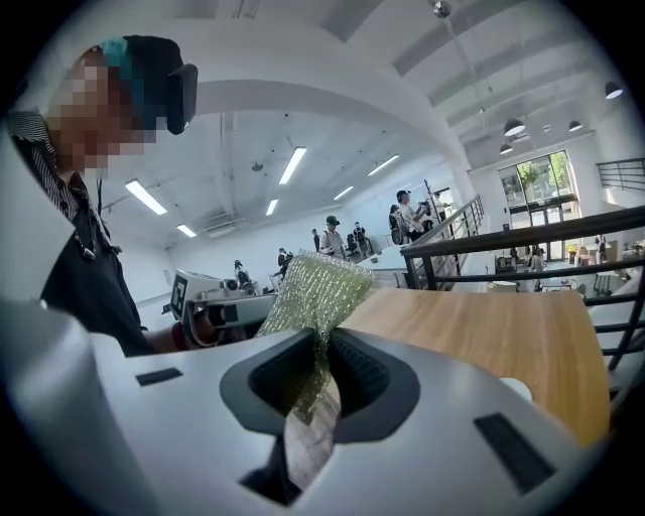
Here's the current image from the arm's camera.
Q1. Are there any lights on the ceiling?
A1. Yes, there are.

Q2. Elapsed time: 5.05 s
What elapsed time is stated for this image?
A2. The stated elapsed time is 5.05 s.

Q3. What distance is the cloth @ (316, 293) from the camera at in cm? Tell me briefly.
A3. Depth: 12.0 centimetres.

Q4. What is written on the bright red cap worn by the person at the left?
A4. The headwear of the person at the left is not bright red; it is dark with a teal area.

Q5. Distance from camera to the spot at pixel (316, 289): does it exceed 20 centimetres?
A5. No

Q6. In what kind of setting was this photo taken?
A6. The photo was taken inside a large, bright room with white walls and a high ceiling.

